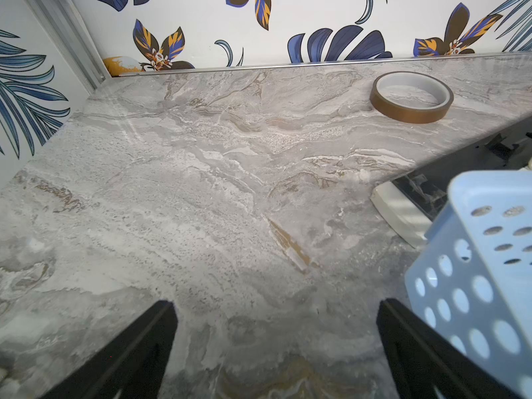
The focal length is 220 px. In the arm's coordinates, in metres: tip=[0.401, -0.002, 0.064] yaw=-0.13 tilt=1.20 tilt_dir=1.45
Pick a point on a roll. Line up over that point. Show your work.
Roll: at (405, 114)
Spot straight below the gripper: (281, 342)
Offset right in the image ~ 0.150 m
Offset up in the image ~ 0.211 m
Image right, in the arm's axes = (cos(yaw), sin(yaw)) = (cos(-0.13), sin(-0.13)) = (0.992, -0.130)
Image up, in the arm's axes = (-sin(yaw), cos(yaw)) = (0.130, 0.992)
Move = offset right * image right + offset up * image up = 0.150 * (0.992, -0.130) + 0.211 * (0.130, 0.992) = (0.176, 0.190) m
Target = tip + move = (0.401, -0.002) + (0.176, 0.190) = (0.577, 0.188) m
Distance to move = sqrt(0.176**2 + 0.190**2) = 0.259 m
Lined up before moving (within 0.02 m)? 0.259 >= 0.02, so no
